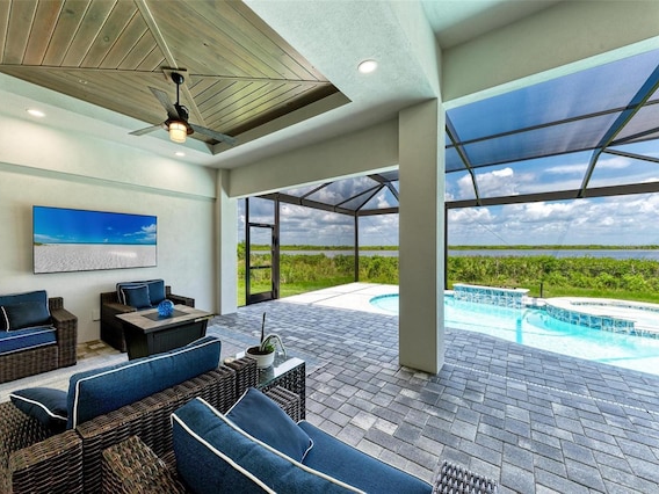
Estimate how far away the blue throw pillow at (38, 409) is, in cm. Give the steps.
Edge pixels: (9, 399), (67, 399)
True size ≈ 26.4 cm
Size in the image = 67 − 9 = 58 px
Focal length ≈ 280 px
Depth = focal length × true size ÷ size in the image = 280 × 26.4 ÷ 58 = 127.4 cm
